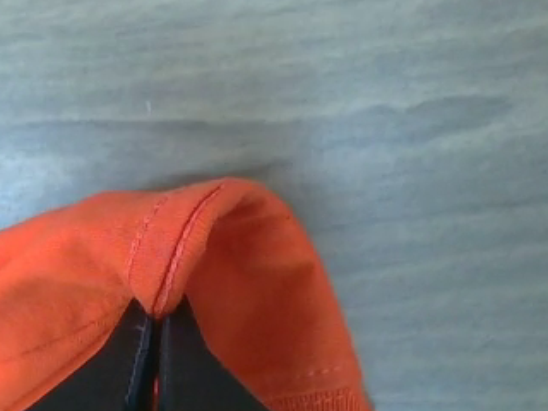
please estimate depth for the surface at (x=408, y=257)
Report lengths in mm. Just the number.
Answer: 168
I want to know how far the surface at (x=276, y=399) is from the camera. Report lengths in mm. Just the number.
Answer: 158
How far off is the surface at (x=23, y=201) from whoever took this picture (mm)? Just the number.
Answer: 164
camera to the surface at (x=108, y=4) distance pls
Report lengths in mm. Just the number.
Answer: 161
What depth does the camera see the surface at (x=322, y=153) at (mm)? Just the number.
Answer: 166
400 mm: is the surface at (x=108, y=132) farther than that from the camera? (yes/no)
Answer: no
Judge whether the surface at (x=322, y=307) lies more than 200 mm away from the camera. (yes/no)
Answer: no
